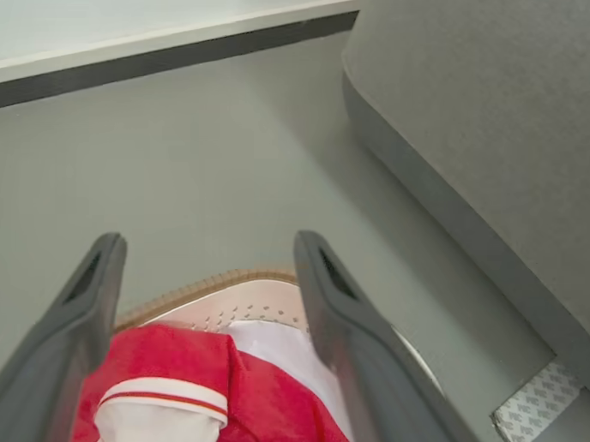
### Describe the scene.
A gripper's two grey fingers reach over a pale pink basket with a tan rim, holding red and white fabric. The basket sits on a plain grey floor, with a large grey block-like object to the right. A pale wall with a dark strip along its base is at the top.

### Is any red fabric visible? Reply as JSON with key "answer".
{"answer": "yes"}

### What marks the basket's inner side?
Small dots or holes

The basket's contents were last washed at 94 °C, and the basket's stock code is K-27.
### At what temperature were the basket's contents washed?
They were last washed at 94 °C.

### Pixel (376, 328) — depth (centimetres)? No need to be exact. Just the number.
8

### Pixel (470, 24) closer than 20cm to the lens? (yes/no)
No

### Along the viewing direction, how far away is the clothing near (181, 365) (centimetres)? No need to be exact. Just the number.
28

